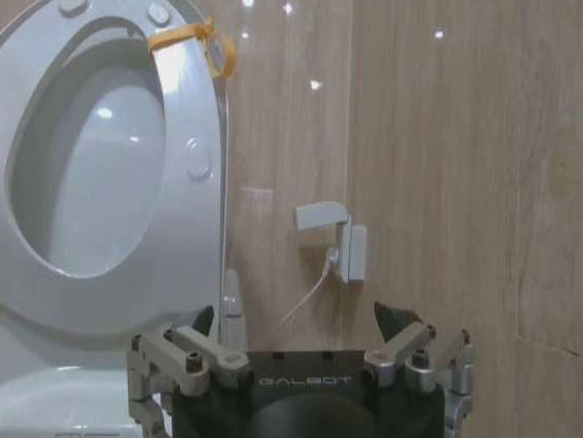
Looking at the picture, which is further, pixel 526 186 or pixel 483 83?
pixel 483 83

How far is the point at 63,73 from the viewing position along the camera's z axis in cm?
48.2

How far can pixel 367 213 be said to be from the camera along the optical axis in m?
0.629

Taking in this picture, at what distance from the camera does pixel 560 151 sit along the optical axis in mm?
253

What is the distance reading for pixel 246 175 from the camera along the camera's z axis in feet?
2.453

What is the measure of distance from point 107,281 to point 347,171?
52.6 centimetres

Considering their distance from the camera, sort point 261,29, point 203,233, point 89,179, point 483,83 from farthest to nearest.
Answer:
point 261,29 > point 89,179 > point 203,233 > point 483,83

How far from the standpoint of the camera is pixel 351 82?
0.781 metres

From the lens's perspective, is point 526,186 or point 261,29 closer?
point 526,186

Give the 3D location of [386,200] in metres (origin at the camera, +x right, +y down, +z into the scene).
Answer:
(0.155, -0.023, 0.553)

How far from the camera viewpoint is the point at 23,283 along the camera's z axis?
402mm

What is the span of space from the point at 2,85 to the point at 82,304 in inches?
10.29

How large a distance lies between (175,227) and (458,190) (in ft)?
1.112

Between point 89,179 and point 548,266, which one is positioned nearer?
point 548,266

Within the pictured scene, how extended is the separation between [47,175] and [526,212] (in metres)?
0.598

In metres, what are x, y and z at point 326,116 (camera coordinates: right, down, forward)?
(0.082, -0.182, 0.787)

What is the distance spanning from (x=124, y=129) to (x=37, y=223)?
160 mm

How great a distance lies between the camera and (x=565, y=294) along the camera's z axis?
0.243 m

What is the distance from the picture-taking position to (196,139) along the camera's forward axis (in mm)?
453

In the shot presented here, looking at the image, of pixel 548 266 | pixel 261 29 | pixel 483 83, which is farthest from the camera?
pixel 261 29

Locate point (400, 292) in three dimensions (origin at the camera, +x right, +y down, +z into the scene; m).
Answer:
(0.158, 0.080, 0.488)

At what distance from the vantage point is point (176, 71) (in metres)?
0.484

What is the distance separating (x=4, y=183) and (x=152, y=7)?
0.278m
